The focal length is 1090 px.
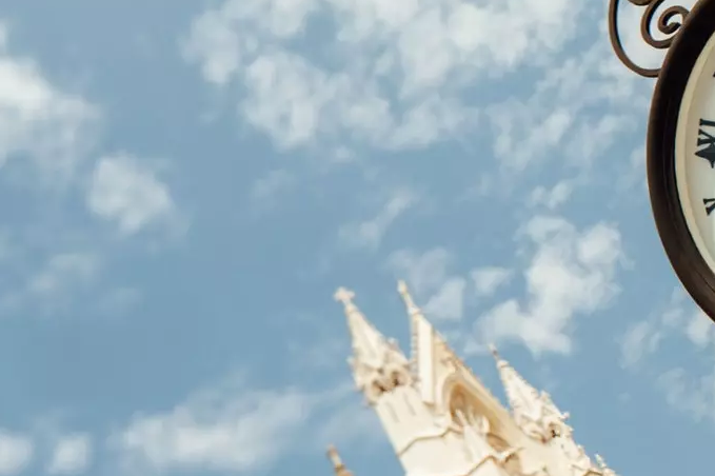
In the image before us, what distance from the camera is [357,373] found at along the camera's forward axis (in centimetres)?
2578

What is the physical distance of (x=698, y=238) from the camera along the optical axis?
326cm

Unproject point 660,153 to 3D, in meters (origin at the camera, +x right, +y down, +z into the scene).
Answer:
(0.90, -0.25, 3.35)

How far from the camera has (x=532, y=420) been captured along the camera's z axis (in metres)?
31.5

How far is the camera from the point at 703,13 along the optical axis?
10.7 ft

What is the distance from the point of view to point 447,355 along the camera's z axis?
96.4 ft

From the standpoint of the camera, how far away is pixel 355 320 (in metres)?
26.7

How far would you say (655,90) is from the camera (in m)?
3.36

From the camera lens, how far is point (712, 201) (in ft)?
10.7

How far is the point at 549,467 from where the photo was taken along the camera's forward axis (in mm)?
30316
